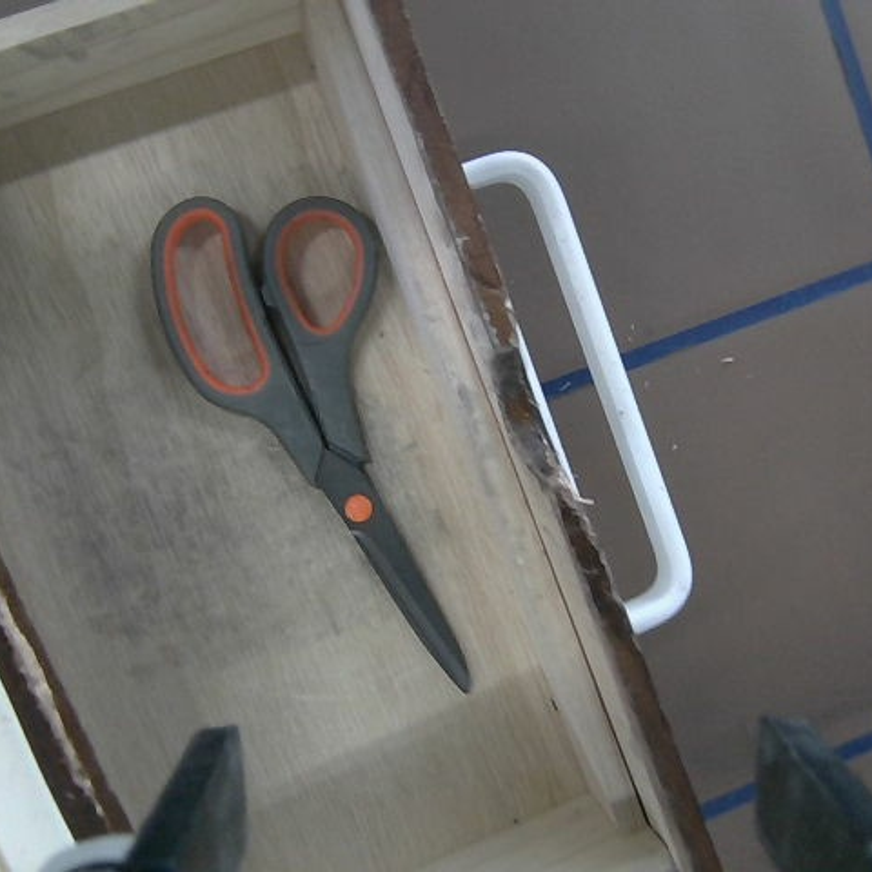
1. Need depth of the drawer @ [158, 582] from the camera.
0.296m.
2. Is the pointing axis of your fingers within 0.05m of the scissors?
Nope.
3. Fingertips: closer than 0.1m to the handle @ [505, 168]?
Nope.
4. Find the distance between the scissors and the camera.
0.289m.
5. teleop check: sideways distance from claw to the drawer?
0.108m to the left.
